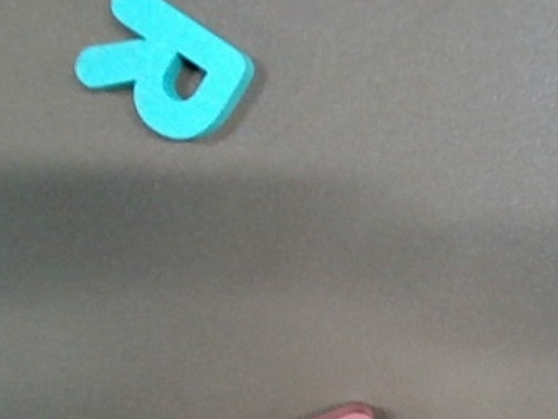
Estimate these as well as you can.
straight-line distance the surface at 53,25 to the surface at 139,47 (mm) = 26
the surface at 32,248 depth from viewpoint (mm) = 167
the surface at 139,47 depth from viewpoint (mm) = 149
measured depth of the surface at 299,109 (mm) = 150
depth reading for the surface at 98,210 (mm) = 162
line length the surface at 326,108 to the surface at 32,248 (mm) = 81
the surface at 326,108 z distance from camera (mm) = 149
